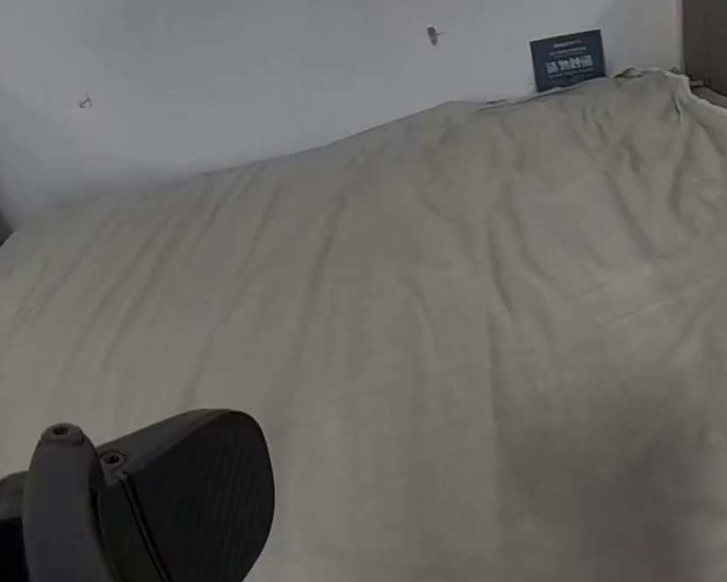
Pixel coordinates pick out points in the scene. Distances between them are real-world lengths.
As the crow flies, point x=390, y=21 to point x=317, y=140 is thirty-five centimetres.
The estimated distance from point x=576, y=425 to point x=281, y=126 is one hundred one centimetres.
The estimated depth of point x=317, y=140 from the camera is one hundred twenty-one centimetres.
